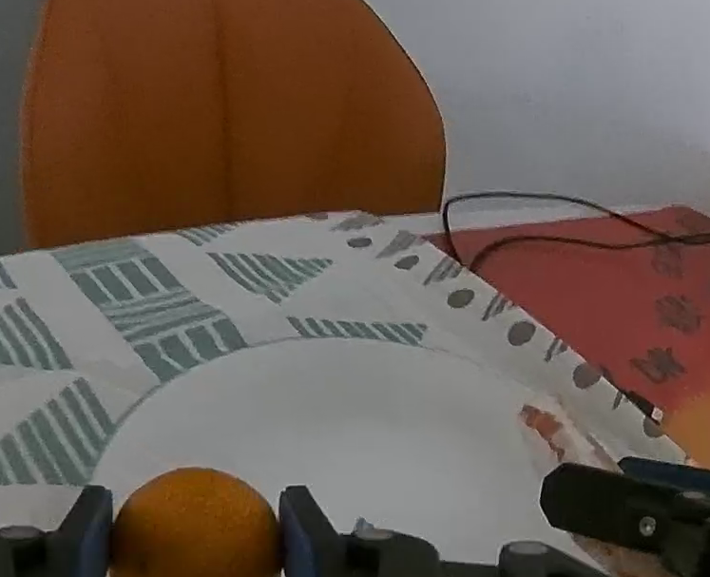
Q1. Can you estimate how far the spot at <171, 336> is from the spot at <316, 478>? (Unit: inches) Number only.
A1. 4.7

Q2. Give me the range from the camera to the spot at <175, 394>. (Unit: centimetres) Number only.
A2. 25.4

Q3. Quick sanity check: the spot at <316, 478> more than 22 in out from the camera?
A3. nope

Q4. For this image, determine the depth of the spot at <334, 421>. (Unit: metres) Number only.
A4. 0.284

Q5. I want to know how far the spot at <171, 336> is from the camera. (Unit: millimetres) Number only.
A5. 342

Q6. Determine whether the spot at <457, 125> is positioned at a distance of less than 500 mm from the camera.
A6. nope

